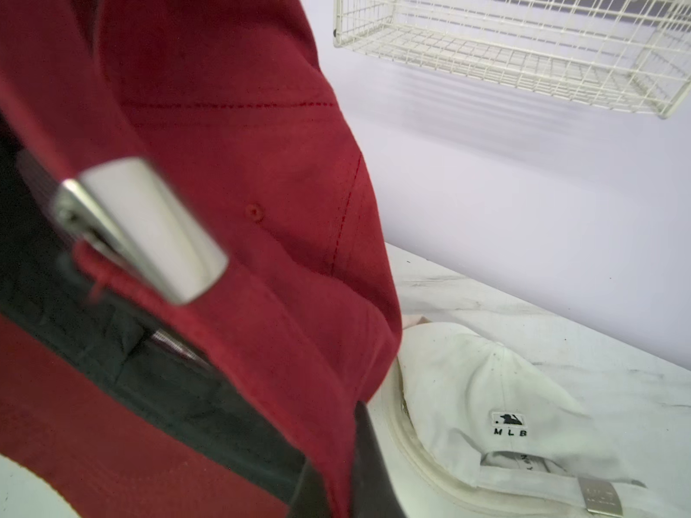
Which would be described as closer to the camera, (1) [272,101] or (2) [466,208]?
(1) [272,101]

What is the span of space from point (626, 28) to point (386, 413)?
1.372ft

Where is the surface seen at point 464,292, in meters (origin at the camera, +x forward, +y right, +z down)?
(0.498, 0.202, 0.052)

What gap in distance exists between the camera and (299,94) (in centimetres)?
10.5

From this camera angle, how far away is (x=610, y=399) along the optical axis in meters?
0.398

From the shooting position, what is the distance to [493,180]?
433 millimetres

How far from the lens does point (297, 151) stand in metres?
0.112

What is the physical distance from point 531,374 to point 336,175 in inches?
11.69

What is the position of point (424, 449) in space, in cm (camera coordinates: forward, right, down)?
(26.0, 7.0, 15.6)

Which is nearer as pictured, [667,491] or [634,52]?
[634,52]

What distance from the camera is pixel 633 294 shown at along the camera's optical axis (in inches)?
17.09

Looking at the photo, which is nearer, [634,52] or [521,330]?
[634,52]

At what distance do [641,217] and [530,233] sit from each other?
0.398 feet

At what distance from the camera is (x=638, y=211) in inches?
14.81

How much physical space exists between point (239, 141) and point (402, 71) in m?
0.389

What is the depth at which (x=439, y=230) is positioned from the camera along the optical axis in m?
0.520

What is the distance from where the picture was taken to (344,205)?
0.126 metres

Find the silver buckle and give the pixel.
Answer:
(143, 228)
